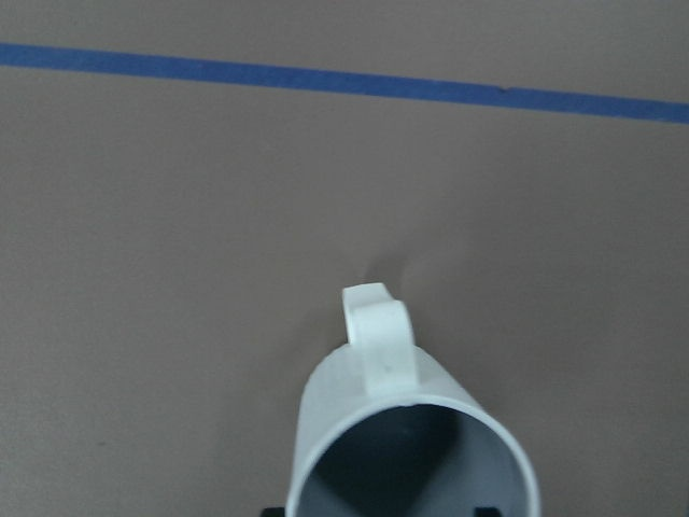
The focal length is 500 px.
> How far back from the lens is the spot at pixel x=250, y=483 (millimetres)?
About 254 mm
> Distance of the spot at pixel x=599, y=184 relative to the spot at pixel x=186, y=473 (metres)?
About 0.252 m
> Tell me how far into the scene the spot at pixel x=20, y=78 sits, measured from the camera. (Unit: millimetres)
About 228 mm
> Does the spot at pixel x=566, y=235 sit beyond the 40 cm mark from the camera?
No
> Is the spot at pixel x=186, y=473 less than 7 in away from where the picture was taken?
No
